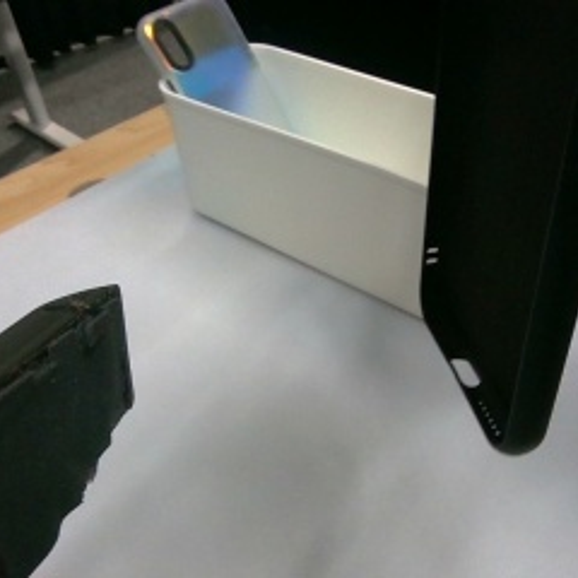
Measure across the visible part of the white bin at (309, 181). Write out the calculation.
Real size ≈ 12.7 cm
Edges: (276, 245), (330, 66)
Size in pixels = √((330 − 276)² + (245 − 66)²) = 187 px
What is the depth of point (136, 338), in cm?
29.8
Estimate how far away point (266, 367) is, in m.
0.29
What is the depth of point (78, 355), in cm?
7.4
